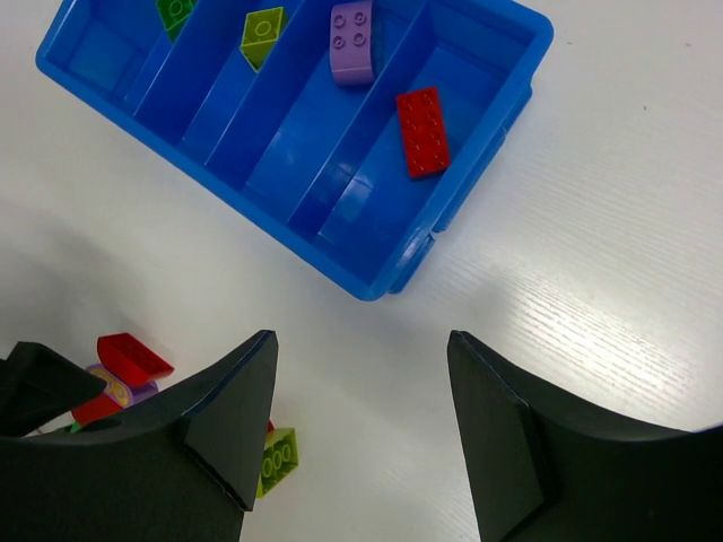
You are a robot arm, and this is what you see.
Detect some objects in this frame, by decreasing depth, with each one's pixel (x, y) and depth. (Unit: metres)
- red toy brick: [131, 361], 0.383 m
- blue plastic bin: [319, 165], 0.372 m
- green toy brick: [262, 29], 0.345 m
- red toy brick: [423, 132], 0.330 m
- purple toy brick: [350, 45], 0.327 m

